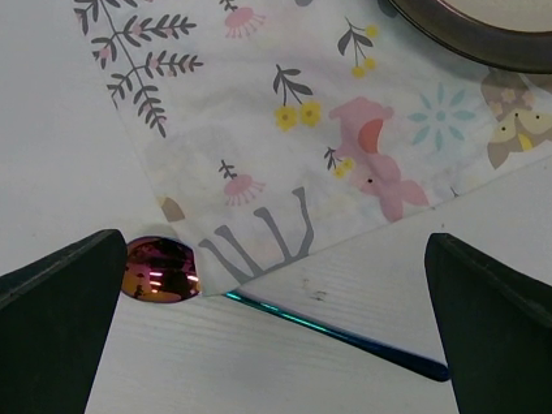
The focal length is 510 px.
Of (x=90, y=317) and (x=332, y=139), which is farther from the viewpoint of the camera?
(x=332, y=139)

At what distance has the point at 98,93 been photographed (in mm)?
299

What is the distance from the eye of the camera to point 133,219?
0.999 feet

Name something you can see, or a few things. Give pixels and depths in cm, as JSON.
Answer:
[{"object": "spoon", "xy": [162, 268], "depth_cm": 28.6}]

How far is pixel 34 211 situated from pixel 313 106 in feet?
0.578

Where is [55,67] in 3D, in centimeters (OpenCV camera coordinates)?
(-13.0, -8.2, 29.9)

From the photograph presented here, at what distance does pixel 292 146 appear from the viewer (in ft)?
0.981

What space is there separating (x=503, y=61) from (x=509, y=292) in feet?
0.688

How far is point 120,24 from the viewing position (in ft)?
0.969

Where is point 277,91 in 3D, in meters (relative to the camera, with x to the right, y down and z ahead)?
(0.001, -0.068, 0.296)

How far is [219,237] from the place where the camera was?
30.4cm

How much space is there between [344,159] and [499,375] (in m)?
0.211

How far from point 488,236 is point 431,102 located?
8.8 cm

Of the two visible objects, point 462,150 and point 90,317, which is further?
point 462,150

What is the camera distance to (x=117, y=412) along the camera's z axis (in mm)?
314

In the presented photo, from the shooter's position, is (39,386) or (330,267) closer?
(39,386)

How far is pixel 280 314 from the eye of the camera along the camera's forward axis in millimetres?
308

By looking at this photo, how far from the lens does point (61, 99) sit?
0.984 ft
